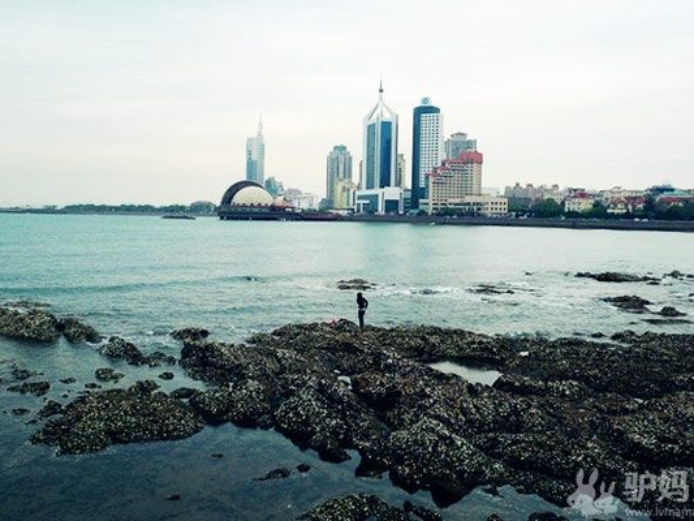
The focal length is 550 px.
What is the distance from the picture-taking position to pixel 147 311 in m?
40.4

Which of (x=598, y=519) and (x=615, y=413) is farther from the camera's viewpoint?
(x=615, y=413)

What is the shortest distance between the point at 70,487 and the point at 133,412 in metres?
4.36

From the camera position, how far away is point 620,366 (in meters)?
26.1

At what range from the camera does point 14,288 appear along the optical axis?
49150 mm

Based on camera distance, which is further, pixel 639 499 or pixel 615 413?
pixel 615 413

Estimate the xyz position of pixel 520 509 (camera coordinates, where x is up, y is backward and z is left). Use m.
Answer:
(-6.66, -14.66, -4.62)

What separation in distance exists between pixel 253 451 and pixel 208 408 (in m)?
3.56

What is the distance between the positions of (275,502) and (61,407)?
34.7 ft

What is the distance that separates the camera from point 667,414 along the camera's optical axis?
19.8 m

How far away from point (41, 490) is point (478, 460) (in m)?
12.5

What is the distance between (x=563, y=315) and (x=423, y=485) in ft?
99.0

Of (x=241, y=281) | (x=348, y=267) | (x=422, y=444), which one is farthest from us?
(x=348, y=267)

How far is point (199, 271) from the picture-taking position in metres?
66.2

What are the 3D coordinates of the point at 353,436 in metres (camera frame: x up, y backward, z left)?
(-5.98, -18.55, -0.22)

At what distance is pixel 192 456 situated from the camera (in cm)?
1733

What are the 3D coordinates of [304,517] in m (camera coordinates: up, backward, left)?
(-6.62, -14.07, 1.11)

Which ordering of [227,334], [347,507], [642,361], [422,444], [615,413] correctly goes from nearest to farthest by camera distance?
[347,507] < [422,444] < [615,413] < [642,361] < [227,334]

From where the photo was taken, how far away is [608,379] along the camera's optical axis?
2477cm

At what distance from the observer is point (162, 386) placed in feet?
77.5

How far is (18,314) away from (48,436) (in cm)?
1872

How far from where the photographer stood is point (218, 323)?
123ft

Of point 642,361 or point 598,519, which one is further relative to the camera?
point 642,361
